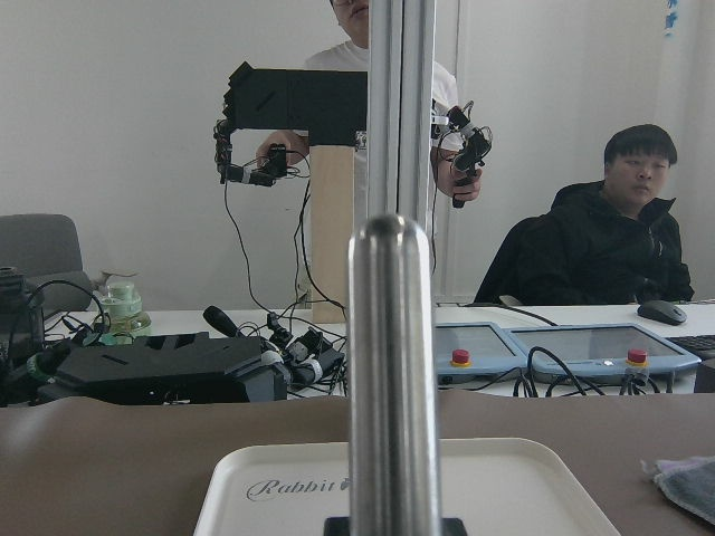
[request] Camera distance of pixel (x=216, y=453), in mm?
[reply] Looking through the camera, pixel (x=216, y=453) is about 489 mm away.
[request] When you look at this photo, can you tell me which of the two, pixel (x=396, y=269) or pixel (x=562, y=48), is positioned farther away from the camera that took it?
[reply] Of pixel (x=396, y=269) and pixel (x=562, y=48), the one with the larger depth is pixel (x=562, y=48).
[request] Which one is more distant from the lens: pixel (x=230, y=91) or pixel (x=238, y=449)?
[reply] Between pixel (x=230, y=91) and pixel (x=238, y=449), the greater distance from the camera belongs to pixel (x=230, y=91).
